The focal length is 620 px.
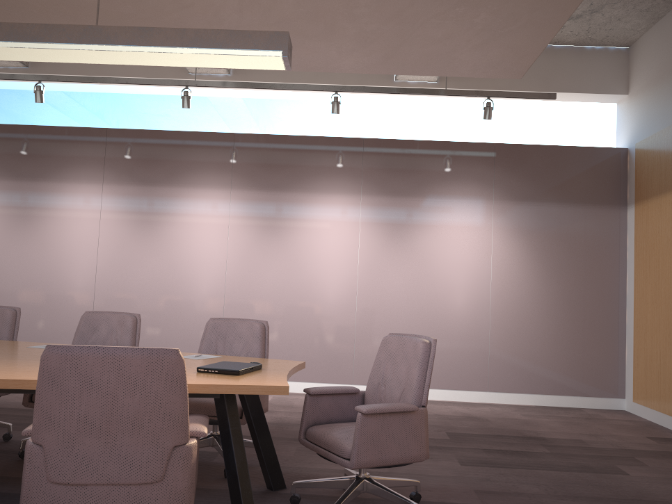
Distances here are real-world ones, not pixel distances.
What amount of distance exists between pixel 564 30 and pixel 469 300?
325 centimetres

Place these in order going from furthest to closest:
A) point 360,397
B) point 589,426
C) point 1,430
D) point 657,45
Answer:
point 657,45 > point 589,426 > point 1,430 > point 360,397

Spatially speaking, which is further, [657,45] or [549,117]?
[549,117]

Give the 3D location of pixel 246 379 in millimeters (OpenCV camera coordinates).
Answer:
(-414, 592, 2855)

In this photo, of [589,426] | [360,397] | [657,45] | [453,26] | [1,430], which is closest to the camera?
[360,397]

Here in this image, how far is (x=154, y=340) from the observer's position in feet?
23.8

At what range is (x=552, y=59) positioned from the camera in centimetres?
738

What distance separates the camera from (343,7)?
4148 mm

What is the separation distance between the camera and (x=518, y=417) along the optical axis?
6.32 metres

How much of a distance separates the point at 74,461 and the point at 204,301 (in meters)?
5.21

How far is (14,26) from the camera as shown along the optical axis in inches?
129

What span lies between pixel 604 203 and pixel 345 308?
328 centimetres

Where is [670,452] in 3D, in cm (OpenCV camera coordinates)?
(274, 164, 509)

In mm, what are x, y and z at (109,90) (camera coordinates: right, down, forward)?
(-2886, -2066, 7818)

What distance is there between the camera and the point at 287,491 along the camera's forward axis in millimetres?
3616

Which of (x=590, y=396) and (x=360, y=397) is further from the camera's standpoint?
(x=590, y=396)

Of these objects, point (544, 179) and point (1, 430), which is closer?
point (1, 430)

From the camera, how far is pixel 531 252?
7.22 m

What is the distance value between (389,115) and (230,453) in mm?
5654

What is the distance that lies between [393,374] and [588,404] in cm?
452

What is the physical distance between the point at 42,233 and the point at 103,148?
1.25 m

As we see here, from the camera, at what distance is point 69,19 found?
4524 millimetres

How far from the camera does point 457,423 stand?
19.3ft
